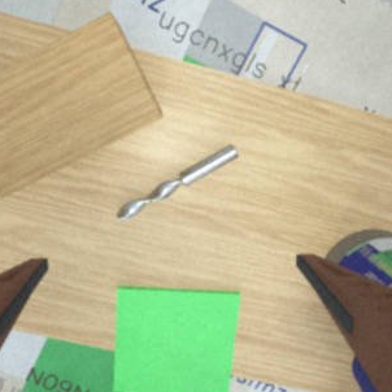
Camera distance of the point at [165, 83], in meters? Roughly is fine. 0.21 meters
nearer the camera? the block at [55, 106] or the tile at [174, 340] the block
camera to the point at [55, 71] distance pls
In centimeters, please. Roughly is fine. 17 centimeters
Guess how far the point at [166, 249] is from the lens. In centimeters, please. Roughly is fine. 25 centimeters
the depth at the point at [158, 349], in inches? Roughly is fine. 10 inches
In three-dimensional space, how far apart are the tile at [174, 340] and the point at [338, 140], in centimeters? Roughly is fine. 17 centimeters
